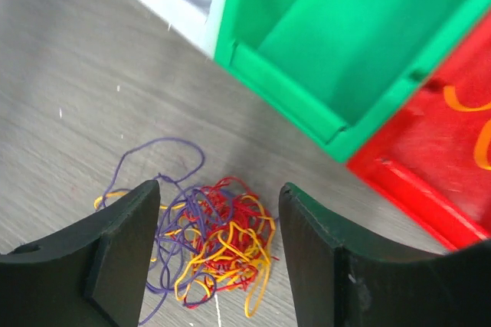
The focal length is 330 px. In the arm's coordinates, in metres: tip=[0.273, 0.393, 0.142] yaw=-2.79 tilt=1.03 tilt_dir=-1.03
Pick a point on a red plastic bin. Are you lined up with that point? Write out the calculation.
Red plastic bin: pixel (456, 159)
Spot straight below the gripper: (265, 190)
Gap right in the image: about 0.132 m
Gap up in the image: about 0.020 m
Image right, in the arm's axes = (cos(yaw), sin(yaw)) = (cos(-2.79), sin(-2.79)) = (-0.939, -0.344)
Image up, in the arm's axes = (-sin(yaw), cos(yaw)) = (0.344, -0.939)
Move = gap right * image right + gap up * image up = 0.132 * (-0.939, -0.344) + 0.020 * (0.344, -0.939) = (-0.117, -0.064) m
Target = tip + move = (0.273, 0.393) + (-0.117, -0.064) = (0.156, 0.329) m
Distance to move = sqrt((-0.117)^2 + (-0.064)^2) = 0.133 m
Lined up (within 0.02 m)? 0.133 >= 0.02, so no
